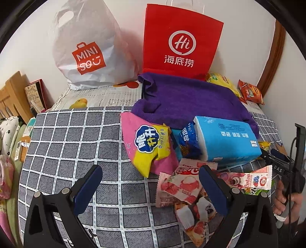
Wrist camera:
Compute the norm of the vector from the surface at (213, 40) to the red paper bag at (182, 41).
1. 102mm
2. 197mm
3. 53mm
1
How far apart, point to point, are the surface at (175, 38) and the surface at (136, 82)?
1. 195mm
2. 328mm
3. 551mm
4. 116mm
1
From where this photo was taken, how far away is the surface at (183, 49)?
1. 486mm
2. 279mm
2
